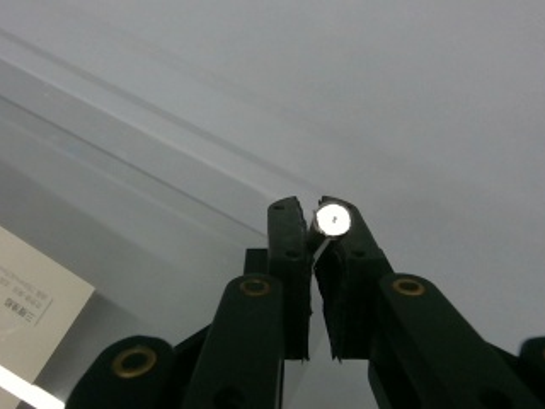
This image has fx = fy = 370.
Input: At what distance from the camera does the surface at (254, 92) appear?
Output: 0.177 m.
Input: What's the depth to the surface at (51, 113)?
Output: 0.171 m.
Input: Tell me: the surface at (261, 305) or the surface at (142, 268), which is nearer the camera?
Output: The surface at (261, 305).
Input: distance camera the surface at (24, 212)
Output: 0.154 m.
